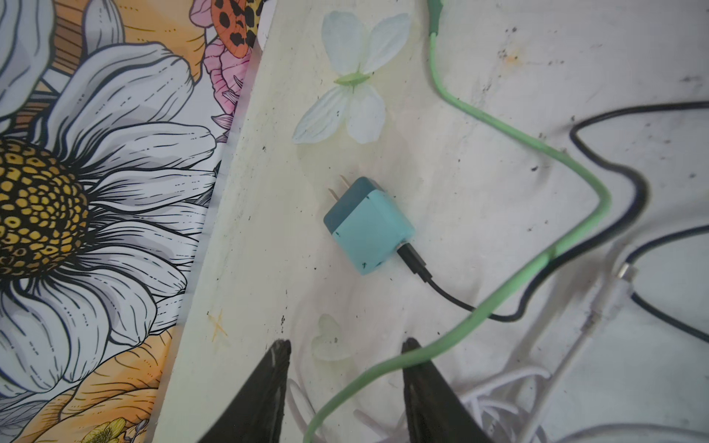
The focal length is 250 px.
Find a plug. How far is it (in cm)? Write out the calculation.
Location: (367, 225)
Endpoints: (343, 193), (390, 255)
Size in the image = √((390 - 343)² + (255 - 193)²) = 78 px
Actual size ≈ 4.6 cm
Distance = focal length × actual size / size in the image = 250 × 4.6 / 78 = 14.7 cm
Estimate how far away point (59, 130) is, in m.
0.188
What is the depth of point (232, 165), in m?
0.259
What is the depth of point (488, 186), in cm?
14.3
